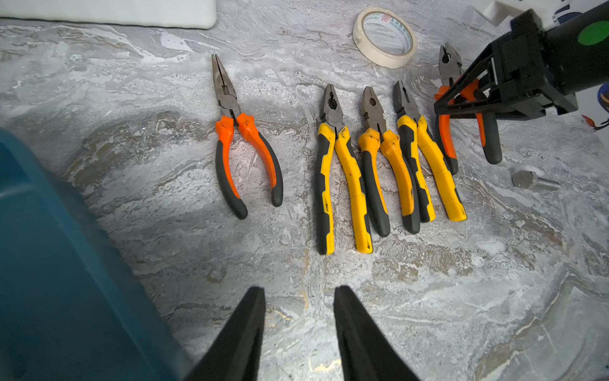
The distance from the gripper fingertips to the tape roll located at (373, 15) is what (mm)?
375 millimeters in a straight line.
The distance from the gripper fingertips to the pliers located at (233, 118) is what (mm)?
169 millimeters in a straight line.
